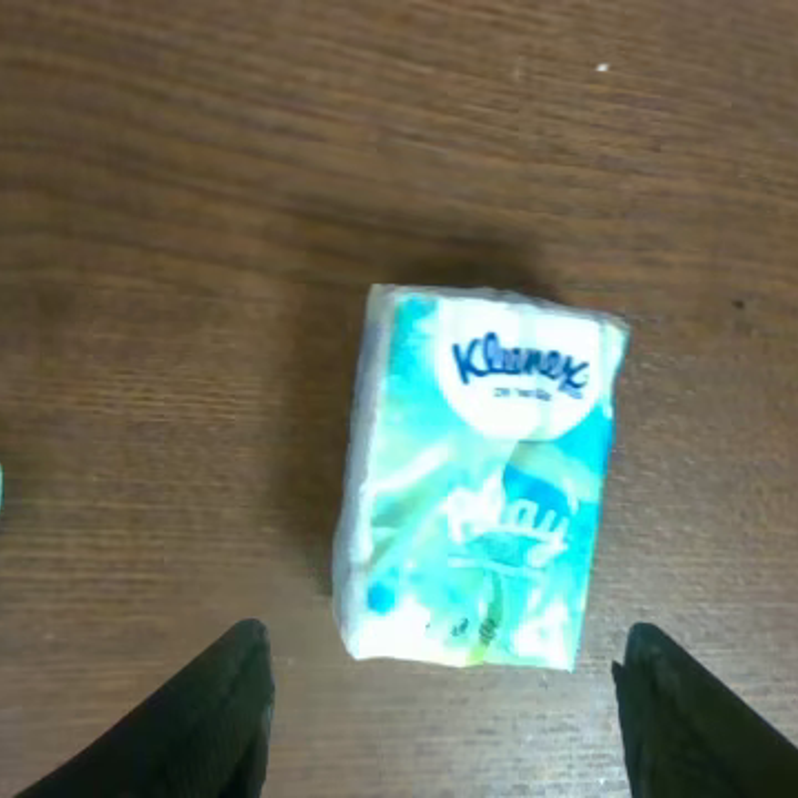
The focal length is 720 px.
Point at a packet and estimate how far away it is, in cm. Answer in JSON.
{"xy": [488, 364], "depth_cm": 13.1}
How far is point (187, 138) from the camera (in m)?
0.150
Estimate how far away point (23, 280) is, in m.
0.145
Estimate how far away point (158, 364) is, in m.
0.153
